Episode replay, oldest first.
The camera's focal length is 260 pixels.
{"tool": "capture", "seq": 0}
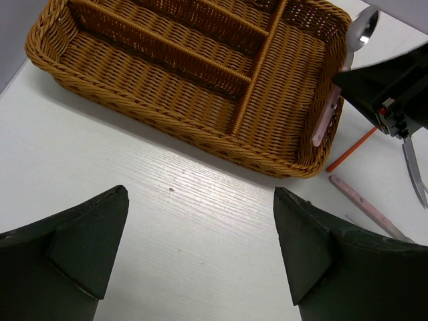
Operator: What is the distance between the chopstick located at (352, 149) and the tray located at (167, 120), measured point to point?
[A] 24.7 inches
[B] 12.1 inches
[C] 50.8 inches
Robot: B
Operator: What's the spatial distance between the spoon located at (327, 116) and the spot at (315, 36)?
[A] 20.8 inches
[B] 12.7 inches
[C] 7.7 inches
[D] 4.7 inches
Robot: C
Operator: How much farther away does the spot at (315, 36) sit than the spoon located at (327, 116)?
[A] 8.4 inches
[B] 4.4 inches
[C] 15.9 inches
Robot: B
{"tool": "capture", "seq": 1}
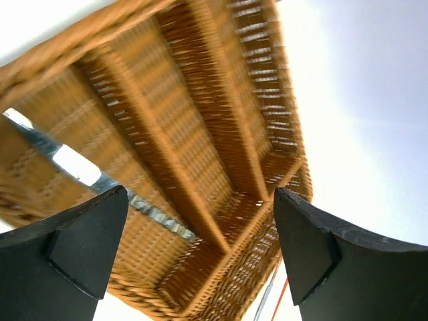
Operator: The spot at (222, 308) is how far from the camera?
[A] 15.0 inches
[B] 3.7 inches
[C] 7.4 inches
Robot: A
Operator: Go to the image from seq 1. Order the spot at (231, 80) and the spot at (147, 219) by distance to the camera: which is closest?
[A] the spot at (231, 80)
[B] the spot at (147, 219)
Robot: A
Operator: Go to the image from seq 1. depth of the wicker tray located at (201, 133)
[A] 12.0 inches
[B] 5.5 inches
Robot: A
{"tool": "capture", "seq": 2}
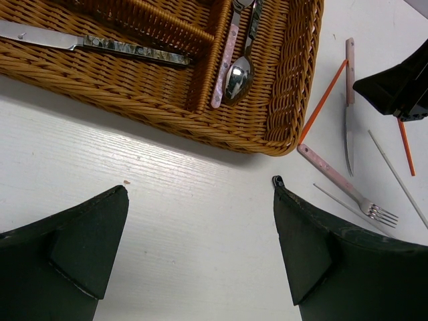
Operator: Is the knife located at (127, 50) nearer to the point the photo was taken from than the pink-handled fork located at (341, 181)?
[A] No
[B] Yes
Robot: B
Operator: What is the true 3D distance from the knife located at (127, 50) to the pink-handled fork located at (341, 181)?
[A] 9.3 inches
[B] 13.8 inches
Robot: B
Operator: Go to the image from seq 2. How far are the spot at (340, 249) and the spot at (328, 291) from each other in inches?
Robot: 0.7 inches
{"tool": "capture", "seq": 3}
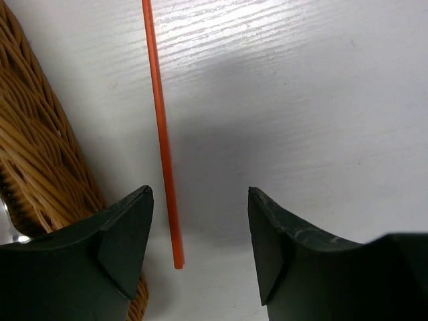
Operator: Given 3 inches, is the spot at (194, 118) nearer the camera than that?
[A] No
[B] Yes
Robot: A
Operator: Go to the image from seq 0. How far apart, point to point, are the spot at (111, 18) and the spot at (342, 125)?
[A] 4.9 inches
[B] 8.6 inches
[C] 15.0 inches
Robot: C
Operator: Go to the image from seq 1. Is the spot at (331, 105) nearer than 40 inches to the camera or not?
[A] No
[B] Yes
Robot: B
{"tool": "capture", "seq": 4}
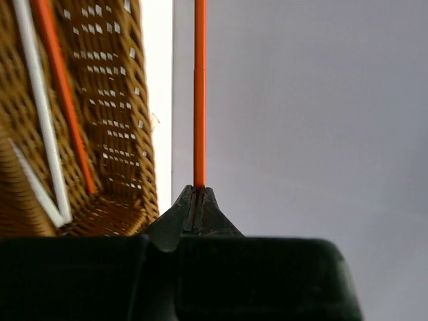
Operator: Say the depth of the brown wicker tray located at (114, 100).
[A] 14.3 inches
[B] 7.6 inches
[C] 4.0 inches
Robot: B
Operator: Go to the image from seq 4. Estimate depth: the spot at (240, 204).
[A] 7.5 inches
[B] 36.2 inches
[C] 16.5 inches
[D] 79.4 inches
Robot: C
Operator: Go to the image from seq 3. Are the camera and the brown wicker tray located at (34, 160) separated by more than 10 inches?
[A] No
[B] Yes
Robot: A
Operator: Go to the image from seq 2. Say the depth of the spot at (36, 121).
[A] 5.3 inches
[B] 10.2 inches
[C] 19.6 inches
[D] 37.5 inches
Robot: B
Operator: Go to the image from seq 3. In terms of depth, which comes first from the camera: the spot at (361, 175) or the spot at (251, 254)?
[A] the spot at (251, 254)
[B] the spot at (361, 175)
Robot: B
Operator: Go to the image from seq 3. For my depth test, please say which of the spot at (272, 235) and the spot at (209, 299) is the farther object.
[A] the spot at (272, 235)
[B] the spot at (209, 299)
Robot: B
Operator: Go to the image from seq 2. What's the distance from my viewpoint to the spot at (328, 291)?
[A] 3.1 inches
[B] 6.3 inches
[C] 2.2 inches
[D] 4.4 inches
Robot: A
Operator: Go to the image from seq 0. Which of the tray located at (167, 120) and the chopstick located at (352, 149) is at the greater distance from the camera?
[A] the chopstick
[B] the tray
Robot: A
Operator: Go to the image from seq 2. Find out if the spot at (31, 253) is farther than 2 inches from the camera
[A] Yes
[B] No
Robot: A
